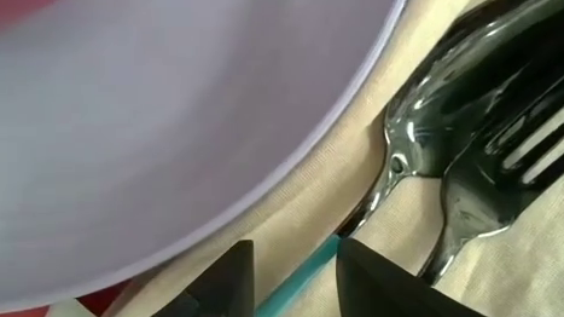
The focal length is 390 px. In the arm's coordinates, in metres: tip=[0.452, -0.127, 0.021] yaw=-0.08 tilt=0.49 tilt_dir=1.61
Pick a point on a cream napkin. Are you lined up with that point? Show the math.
Cream napkin: pixel (551, 271)
Spot straight below the gripper: (294, 253)
Offset right in the image ~ 0.075 m
Offset up in the image ~ -0.005 m
Image right, in the arm's axes = (cos(yaw), sin(yaw)) = (cos(-0.08), sin(-0.08)) = (0.997, -0.080)
Image up, in the arm's axes = (-sin(yaw), cos(yaw)) = (0.080, 0.997)
Move = offset right * image right + offset up * image up = 0.075 * (0.997, -0.080) + (-0.005) * (0.080, 0.997) = (0.074, -0.011) m
New position = tip + move = (0.452, -0.127) + (0.074, -0.011) = (0.526, -0.138) m
Length of the move = sqrt(0.074**2 + (-0.011)**2) = 0.075 m
Lined up (within 0.02 m)? 0.075 >= 0.02, so no
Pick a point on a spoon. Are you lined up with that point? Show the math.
Spoon: pixel (475, 73)
Spot straight below the gripper: (294, 253)
Offset right in the image ~ 0.049 m
Offset up in the image ~ 0.049 m
Image right, in the arm's axes = (cos(yaw), sin(yaw)) = (cos(-0.08), sin(-0.08)) = (0.997, -0.080)
Image up, in the arm's axes = (-sin(yaw), cos(yaw)) = (0.080, 0.997)
Move = offset right * image right + offset up * image up = 0.049 * (0.997, -0.080) + 0.049 * (0.080, 0.997) = (0.053, 0.045) m
New position = tip + move = (0.452, -0.127) + (0.053, 0.045) = (0.505, -0.082) m
Length of the move = sqrt(0.053**2 + 0.045**2) = 0.070 m
Lined up (within 0.02 m)? 0.070 >= 0.02, so no
